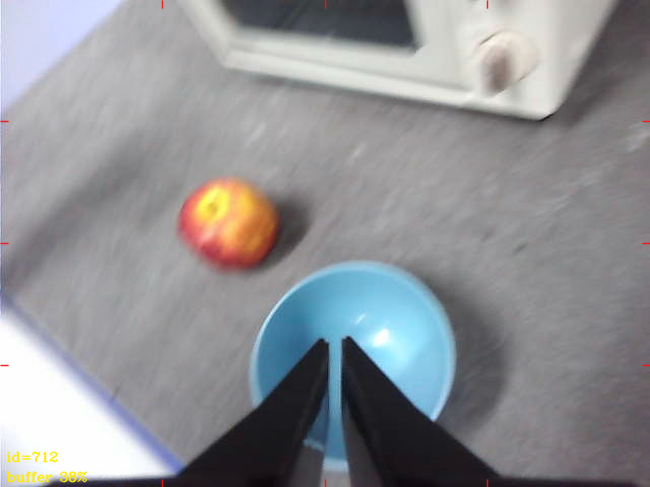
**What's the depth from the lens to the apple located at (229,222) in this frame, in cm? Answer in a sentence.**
By my estimate, the apple located at (229,222) is 34.9 cm from the camera.

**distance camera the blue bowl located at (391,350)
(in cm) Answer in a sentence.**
By my estimate, the blue bowl located at (391,350) is 30.9 cm from the camera.

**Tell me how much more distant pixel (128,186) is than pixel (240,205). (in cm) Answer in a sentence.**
The additional distance from the camera to pixel (128,186), beyond pixel (240,205), is 15.2 cm.

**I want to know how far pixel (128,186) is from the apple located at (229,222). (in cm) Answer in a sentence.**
Between pixel (128,186) and the apple located at (229,222), the distance is 22.0 cm.

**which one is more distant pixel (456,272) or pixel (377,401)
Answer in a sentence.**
When pixel (456,272) and pixel (377,401) are compared by camera distance, the farther is pixel (456,272).

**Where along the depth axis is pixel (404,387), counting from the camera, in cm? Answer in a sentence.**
The camera depth at pixel (404,387) is 29.3 cm.

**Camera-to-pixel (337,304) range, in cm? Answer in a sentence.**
Relative to the camera, pixel (337,304) sits at a depth of 31.4 cm.

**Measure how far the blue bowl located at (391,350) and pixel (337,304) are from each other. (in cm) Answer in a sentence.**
The blue bowl located at (391,350) and pixel (337,304) sit about 4.7 cm from each other.

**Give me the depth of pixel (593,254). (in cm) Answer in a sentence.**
Along the camera's viewing axis, pixel (593,254) is 30.3 cm out.

